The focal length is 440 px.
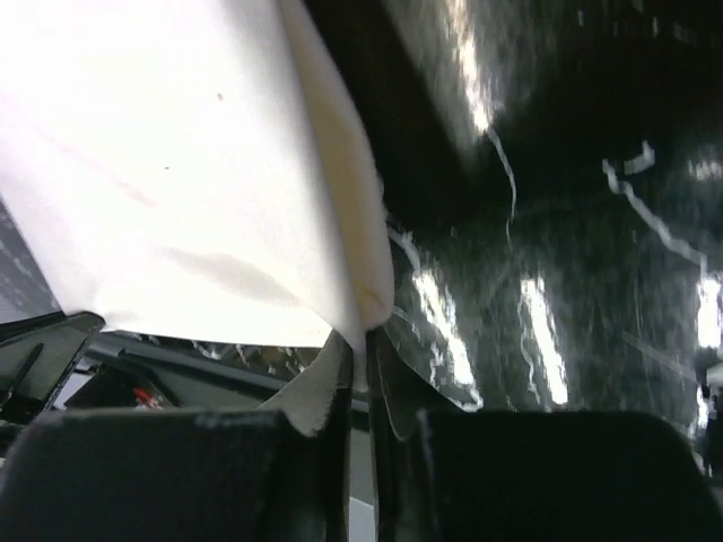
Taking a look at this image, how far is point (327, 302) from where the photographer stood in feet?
0.49

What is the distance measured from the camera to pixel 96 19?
0.467 ft

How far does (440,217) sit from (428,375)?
0.09 meters

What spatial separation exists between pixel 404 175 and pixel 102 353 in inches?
20.63

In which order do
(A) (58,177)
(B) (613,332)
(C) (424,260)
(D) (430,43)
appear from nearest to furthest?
1. (D) (430,43)
2. (B) (613,332)
3. (C) (424,260)
4. (A) (58,177)

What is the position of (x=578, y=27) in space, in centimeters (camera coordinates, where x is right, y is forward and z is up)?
(4.2, 8.7, 4.9)

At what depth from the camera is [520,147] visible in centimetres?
10.9

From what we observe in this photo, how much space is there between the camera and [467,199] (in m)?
0.13

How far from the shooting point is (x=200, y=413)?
0.03 meters

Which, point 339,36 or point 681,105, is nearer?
point 681,105

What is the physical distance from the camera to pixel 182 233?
0.637 ft

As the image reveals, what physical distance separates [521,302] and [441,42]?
8.1 centimetres

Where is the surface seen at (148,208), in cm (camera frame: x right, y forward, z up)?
(-9.7, 19.7, 3.0)

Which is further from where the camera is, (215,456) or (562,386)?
(562,386)

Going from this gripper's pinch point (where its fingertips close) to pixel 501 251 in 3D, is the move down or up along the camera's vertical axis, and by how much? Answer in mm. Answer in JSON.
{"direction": "up", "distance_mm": 27}

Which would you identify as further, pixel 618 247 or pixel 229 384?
pixel 229 384

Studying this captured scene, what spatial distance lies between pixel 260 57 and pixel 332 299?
0.243 feet

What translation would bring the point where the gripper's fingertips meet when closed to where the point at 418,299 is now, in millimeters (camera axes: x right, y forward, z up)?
(22, 18, 10)

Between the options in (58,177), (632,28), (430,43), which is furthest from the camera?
(58,177)

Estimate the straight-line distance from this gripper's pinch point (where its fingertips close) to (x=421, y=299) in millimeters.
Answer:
30

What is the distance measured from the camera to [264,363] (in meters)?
0.29

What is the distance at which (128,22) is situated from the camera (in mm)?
136

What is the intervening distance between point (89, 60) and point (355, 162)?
10.9 centimetres

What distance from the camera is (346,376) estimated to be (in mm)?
105

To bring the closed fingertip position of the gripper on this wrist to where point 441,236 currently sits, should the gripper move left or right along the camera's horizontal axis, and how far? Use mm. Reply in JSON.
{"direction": "right", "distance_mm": 26}

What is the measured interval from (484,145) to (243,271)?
11.4cm

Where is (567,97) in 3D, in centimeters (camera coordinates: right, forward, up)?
(4.4, 9.6, 3.9)
